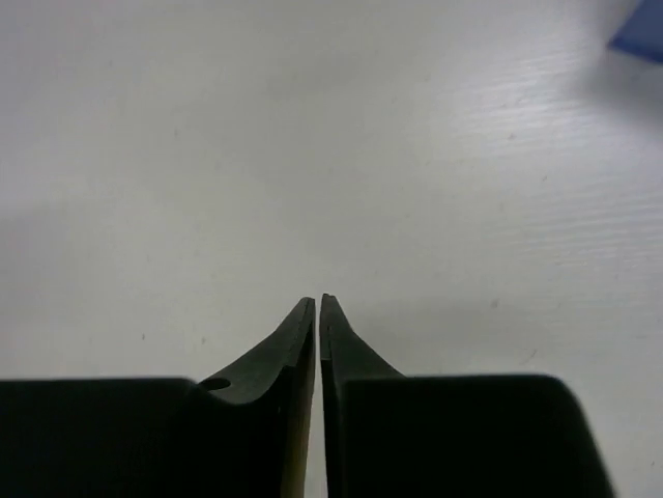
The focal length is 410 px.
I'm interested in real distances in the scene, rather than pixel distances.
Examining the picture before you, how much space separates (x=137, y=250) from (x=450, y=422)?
31.3 cm

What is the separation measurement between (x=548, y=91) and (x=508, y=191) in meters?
0.054

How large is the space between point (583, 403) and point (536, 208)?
0.106m

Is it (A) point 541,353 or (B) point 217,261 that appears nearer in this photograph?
(A) point 541,353

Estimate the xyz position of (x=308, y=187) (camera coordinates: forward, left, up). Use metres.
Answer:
(0.256, 0.016, 0.040)

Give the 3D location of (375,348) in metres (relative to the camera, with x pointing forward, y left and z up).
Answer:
(0.249, -0.026, -0.058)

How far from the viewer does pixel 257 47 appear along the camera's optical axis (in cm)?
25.9

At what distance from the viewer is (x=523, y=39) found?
0.211 meters

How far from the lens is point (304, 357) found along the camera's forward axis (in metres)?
0.094

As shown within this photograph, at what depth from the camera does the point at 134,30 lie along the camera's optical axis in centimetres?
28.9

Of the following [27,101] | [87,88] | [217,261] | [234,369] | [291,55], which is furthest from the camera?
[27,101]

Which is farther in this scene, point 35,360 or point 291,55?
point 35,360

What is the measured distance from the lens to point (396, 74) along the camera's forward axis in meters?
0.233

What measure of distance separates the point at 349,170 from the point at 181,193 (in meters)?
0.123

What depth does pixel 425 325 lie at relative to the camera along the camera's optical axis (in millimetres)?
238

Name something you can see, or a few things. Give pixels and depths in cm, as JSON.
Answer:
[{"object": "box", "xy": [643, 30], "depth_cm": 17.3}]

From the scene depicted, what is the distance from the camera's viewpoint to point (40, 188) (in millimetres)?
331

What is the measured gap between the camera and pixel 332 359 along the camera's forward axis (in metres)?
0.087
